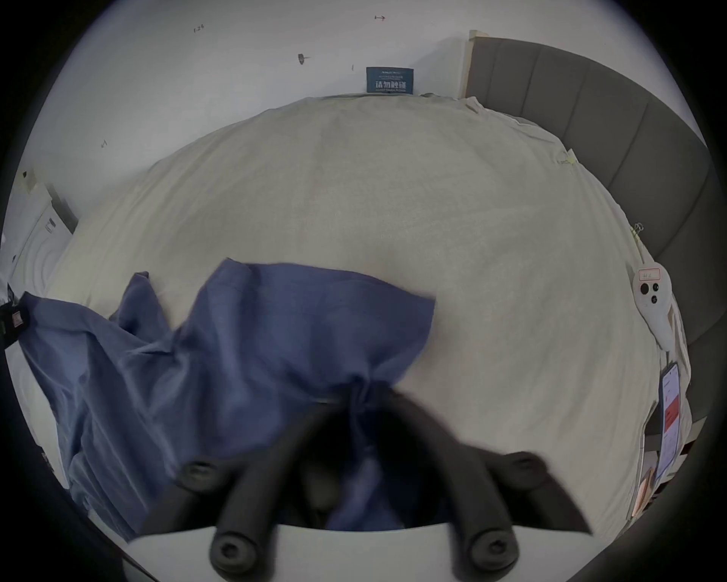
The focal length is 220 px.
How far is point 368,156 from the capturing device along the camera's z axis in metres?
0.224

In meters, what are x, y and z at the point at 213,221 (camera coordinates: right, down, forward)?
(-0.159, -0.074, 0.184)

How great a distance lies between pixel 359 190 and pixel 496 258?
136mm

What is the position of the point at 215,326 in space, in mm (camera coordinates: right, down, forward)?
(-100, 23, 122)

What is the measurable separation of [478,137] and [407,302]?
1.131 feet

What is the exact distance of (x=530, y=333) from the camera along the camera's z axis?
11.7cm

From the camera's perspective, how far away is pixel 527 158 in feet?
0.772

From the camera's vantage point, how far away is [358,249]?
154mm

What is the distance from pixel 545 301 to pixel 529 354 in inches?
1.89

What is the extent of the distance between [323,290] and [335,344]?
0.036 metres

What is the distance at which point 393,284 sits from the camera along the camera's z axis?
13.9 cm

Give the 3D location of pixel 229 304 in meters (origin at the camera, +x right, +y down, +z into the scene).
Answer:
(-0.090, 0.009, 0.126)

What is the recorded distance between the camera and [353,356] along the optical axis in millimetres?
112

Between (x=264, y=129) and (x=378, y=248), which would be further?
(x=264, y=129)

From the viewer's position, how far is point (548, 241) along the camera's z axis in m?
0.153

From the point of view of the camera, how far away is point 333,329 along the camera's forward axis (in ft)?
0.395

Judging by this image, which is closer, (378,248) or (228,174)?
(378,248)

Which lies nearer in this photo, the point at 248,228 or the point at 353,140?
the point at 248,228

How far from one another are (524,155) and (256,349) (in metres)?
0.436

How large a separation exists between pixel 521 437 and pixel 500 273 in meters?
0.115

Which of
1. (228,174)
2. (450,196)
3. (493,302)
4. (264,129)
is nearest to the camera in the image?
(493,302)

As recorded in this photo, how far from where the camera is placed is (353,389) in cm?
9.9

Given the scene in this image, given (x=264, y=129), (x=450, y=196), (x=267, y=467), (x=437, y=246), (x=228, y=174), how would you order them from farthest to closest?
(x=264, y=129) → (x=228, y=174) → (x=450, y=196) → (x=437, y=246) → (x=267, y=467)
